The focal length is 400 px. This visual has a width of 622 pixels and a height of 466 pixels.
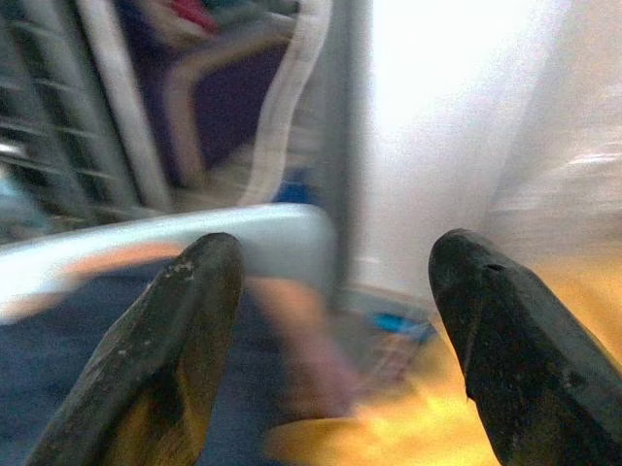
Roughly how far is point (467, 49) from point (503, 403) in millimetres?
717

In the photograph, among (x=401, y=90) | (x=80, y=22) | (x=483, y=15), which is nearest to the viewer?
(x=483, y=15)

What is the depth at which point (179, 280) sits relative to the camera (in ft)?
0.234

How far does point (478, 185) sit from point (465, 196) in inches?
1.47

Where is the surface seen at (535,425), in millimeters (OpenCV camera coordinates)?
(35, 31, 61)

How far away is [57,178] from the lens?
1.124 m

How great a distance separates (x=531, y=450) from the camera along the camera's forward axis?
0.062m

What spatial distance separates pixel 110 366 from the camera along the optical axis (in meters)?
0.058

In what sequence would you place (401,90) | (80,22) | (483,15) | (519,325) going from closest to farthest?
(519,325) < (483,15) < (401,90) < (80,22)

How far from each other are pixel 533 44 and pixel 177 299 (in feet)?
2.380

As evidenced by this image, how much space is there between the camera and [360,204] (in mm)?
911

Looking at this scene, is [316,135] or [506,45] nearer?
[506,45]

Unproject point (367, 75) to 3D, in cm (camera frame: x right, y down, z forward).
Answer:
(10.3, -29.7, 74.7)

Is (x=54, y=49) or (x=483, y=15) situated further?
(x=54, y=49)

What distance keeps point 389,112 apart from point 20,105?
0.949 m

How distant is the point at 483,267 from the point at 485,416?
29 mm

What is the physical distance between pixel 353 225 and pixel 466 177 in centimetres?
28.1

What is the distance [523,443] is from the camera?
6.4cm

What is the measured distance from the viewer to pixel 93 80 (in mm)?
986

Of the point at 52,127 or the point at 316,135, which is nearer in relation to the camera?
the point at 316,135

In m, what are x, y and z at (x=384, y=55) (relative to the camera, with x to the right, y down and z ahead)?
(0.129, -0.320, 0.716)

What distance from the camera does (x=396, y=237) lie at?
0.920 metres

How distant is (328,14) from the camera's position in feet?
2.171
